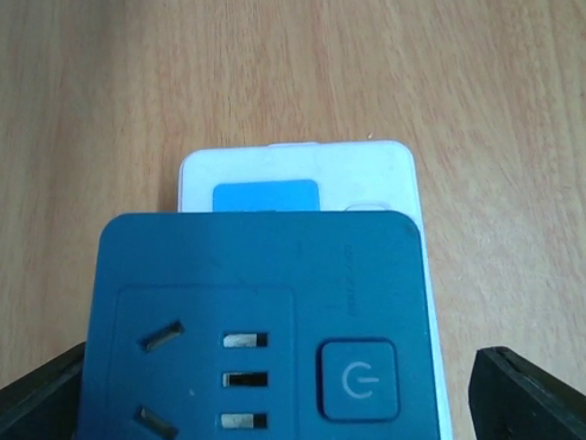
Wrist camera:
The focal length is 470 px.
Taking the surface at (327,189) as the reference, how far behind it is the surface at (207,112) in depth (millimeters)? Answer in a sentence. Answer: Along the depth axis, the surface at (207,112) lies beyond the surface at (327,189) by 43 millimetres.
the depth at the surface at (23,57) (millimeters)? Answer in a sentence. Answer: The z-distance from the camera to the surface at (23,57) is 201 millimetres.
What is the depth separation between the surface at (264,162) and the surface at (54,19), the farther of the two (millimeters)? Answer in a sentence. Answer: The depth gap between the surface at (264,162) and the farther surface at (54,19) is 54 millimetres.
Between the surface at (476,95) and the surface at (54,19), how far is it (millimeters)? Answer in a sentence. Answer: The 3D distance between the surface at (54,19) and the surface at (476,95) comes to 190 millimetres.
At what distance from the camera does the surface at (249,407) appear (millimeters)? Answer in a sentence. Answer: From the lens, the surface at (249,407) is about 75 millimetres away.
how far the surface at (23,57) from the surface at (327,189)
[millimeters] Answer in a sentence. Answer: Taking depth into account, the surface at (23,57) and the surface at (327,189) are 153 millimetres apart.
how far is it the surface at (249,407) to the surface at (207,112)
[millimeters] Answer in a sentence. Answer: The actual distance between the surface at (249,407) and the surface at (207,112) is close to 142 millimetres.
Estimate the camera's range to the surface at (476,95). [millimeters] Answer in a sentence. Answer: The range from the camera to the surface at (476,95) is 194 millimetres.
